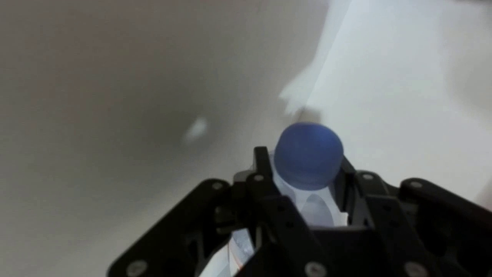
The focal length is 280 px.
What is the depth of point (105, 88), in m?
0.08
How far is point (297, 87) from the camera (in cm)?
24.4
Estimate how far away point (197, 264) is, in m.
0.10
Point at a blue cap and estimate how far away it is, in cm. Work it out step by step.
Pixel: (308, 155)
Edge pixels: (295, 187), (321, 125)
Span in pixels = √((321 − 295)² + (187 − 125)²) = 67 px
True span ≈ 3.7 cm
Depth = focal length × true span ÷ span in pixels = 280 × 3.7 ÷ 67 = 15.5 cm
